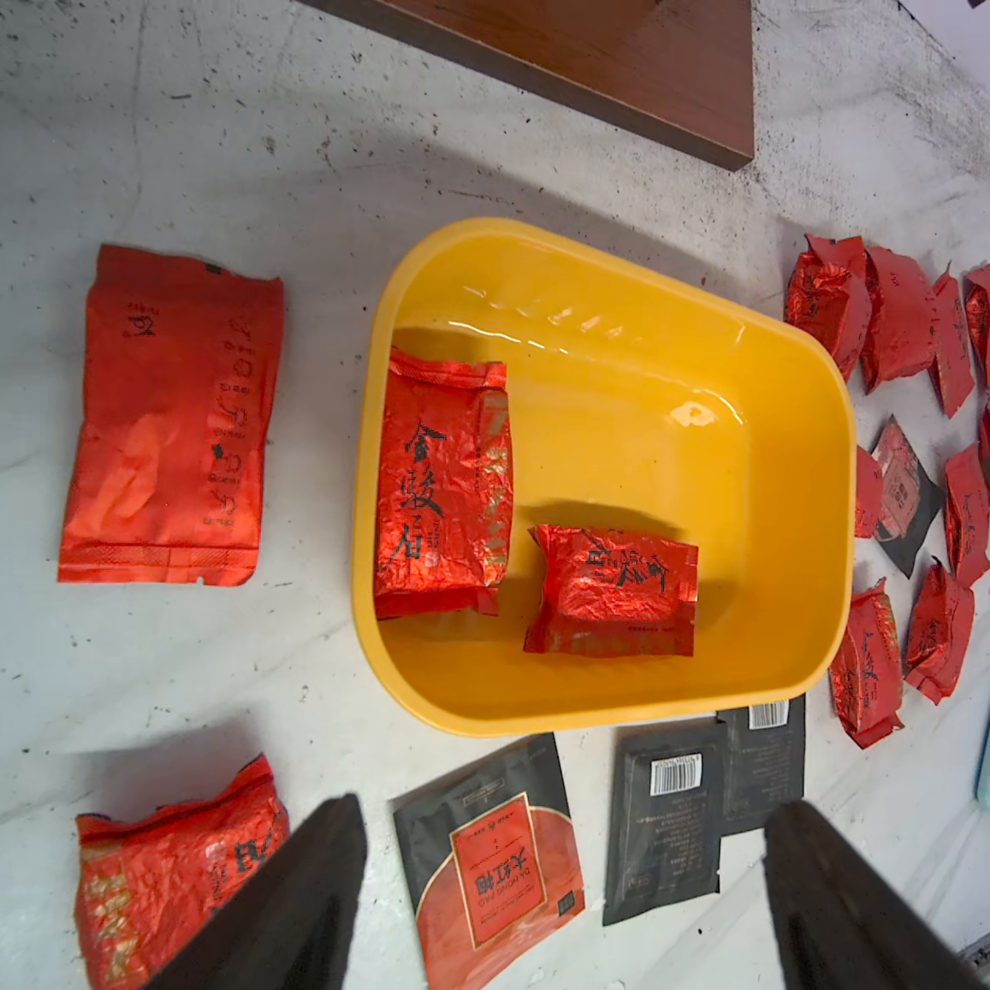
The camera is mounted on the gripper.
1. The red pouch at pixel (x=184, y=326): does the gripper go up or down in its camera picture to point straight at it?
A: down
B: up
B
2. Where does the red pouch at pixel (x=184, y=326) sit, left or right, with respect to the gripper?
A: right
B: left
B
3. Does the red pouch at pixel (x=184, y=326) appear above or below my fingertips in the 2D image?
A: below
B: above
B
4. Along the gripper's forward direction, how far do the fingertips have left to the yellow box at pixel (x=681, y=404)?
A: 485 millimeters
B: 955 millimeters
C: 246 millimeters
C
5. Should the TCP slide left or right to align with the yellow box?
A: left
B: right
B
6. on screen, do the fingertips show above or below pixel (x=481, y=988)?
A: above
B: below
A
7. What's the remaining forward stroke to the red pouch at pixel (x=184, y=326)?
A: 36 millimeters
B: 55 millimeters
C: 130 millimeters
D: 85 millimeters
C
